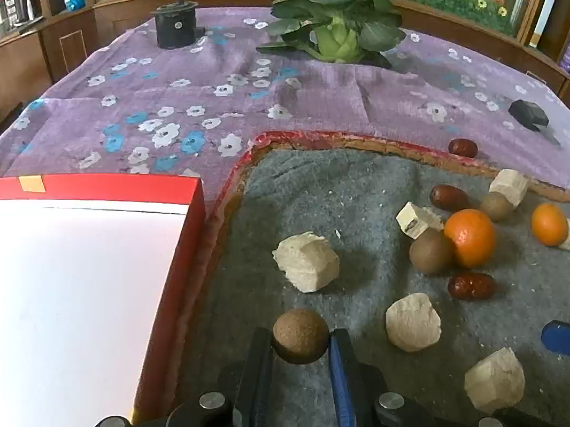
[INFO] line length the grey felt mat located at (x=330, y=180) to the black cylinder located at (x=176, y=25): 13.8 inches
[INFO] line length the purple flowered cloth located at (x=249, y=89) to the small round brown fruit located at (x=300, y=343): 10.7 inches
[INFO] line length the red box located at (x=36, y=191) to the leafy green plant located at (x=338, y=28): 13.4 inches
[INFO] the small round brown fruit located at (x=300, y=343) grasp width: 0.8 inches
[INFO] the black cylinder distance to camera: 13.4 inches
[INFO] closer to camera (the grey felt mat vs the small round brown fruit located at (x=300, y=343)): The small round brown fruit
